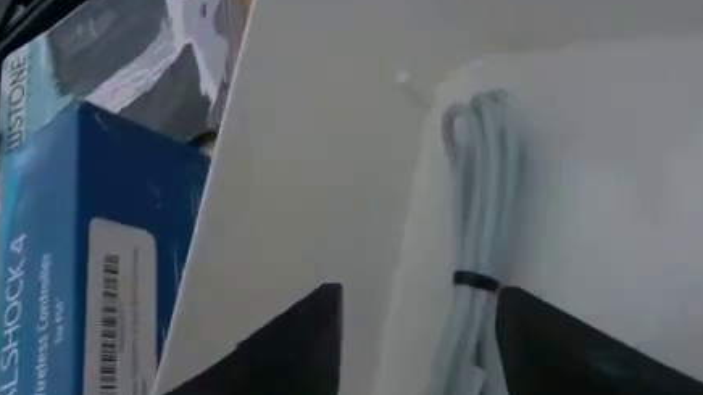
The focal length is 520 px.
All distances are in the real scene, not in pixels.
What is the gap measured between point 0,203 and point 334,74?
16.7cm

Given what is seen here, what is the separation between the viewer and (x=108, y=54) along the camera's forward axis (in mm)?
331

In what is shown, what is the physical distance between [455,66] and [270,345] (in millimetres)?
134

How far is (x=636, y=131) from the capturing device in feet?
0.467

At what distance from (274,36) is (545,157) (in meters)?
0.085

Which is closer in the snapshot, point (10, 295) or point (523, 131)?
point (523, 131)

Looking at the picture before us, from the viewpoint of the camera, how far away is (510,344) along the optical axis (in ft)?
0.310

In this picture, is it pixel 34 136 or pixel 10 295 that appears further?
pixel 34 136

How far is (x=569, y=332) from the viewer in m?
0.079

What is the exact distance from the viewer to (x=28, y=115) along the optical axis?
0.366 metres

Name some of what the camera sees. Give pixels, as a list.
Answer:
- pale grey-blue USB-C cable [476,252]

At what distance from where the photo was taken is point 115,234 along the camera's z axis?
190 mm

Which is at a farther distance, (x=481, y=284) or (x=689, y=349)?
(x=481, y=284)

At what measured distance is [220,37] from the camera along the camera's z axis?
10.63 inches

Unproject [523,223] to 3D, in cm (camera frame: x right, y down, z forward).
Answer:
(5.1, 0.8, 15.2)

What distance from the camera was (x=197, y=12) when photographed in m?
0.287

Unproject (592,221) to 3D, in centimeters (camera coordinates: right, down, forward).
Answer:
(6.7, 0.7, 14.1)

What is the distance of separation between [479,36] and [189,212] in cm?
13.6
